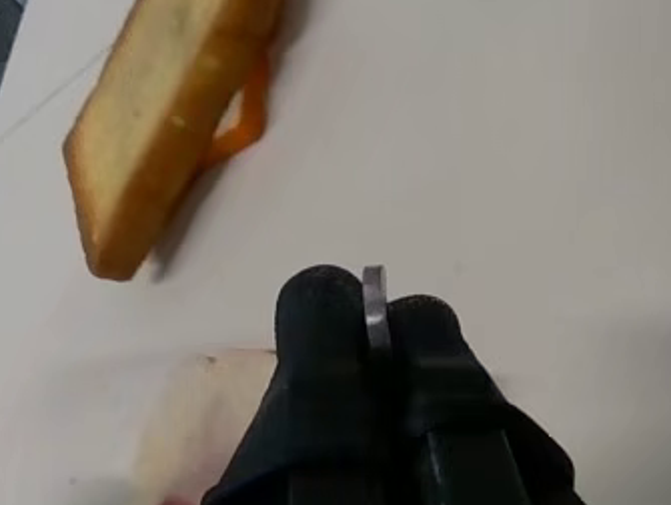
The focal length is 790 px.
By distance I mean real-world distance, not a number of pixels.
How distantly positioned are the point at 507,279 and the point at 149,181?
6.63 inches

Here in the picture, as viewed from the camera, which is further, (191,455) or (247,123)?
(247,123)

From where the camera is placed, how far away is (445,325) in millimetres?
91

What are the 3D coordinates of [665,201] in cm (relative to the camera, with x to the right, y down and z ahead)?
(6.3, -1.0, 15.4)

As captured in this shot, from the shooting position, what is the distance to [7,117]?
67.7 cm

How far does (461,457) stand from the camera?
67 millimetres

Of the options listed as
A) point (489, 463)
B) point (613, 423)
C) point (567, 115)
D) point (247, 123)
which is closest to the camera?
point (489, 463)

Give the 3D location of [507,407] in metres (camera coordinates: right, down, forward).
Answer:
(0.016, 0.014, 0.073)

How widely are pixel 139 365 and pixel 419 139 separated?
0.156 metres

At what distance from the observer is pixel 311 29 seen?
290 mm

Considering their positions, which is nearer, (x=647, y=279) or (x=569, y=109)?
(x=647, y=279)

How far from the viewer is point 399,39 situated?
0.800 ft

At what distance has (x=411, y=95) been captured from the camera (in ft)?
0.753

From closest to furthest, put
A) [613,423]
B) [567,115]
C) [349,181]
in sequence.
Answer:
[613,423] → [567,115] → [349,181]

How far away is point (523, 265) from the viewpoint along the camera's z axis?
17.6 cm

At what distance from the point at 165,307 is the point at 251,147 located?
0.237ft

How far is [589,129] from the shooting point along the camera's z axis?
0.575 ft

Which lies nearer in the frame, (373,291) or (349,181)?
(373,291)

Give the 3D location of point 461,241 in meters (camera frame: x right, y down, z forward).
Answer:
(0.030, -0.003, 0.193)

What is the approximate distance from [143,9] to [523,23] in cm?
21.0

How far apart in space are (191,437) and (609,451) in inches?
5.56

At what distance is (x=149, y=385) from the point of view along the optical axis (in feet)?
0.978
